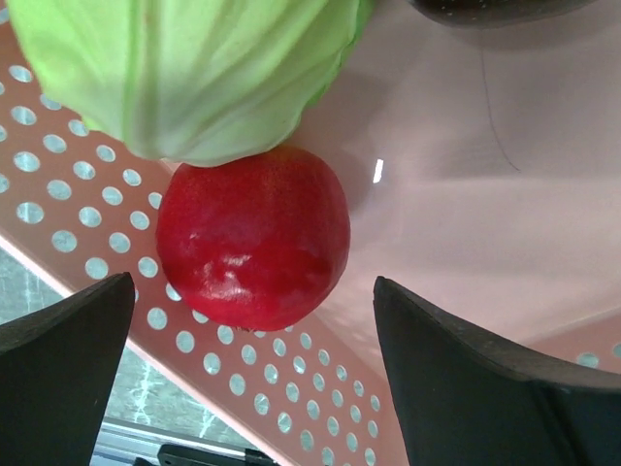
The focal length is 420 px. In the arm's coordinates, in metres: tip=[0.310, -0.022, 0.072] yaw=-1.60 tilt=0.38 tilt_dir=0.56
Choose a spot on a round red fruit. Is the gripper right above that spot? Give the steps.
Round red fruit: pixel (253, 238)
Spot straight below the gripper: (252, 284)
Gap right in the picture ≈ 0.001 m
Gap up in the picture ≈ 0.023 m
Picture right, in the arm's axes = (cos(yaw), sin(yaw)) = (cos(-1.60), sin(-1.60)) = (-0.029, -1.000)
Picture up, in the arm's axes = (-sin(yaw), cos(yaw)) = (1.000, -0.029)
Move = gap right × picture right + gap up × picture up = 0.001 × (-0.029, -1.000) + 0.023 × (1.000, -0.029) = (0.023, -0.002) m
Target = tip + move = (0.310, -0.022) + (0.023, -0.002) = (0.333, -0.024) m
Length of the move = √(0.023² + (-0.002)²) = 0.023 m
Lined up (within 0.02 m)? 0.023 ≥ 0.02, so no
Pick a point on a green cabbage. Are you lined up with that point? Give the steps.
Green cabbage: pixel (189, 68)
Spot straight below the gripper: (252, 284)
Gap right in the picture ≈ -0.006 m
Gap up in the picture ≈ 0.078 m
Picture right, in the arm's axes = (cos(yaw), sin(yaw)) = (cos(-1.60), sin(-1.60)) = (-0.029, -1.000)
Picture up, in the arm's axes = (-sin(yaw), cos(yaw)) = (1.000, -0.029)
Move = gap right × picture right + gap up × picture up = -0.006 × (-0.029, -1.000) + 0.078 × (1.000, -0.029) = (0.078, 0.004) m
Target = tip + move = (0.310, -0.022) + (0.078, 0.004) = (0.388, -0.018) m
Length of the move = √(0.078² + 0.004²) = 0.078 m
Lined up (within 0.02 m)? 0.078 ≥ 0.02, so no
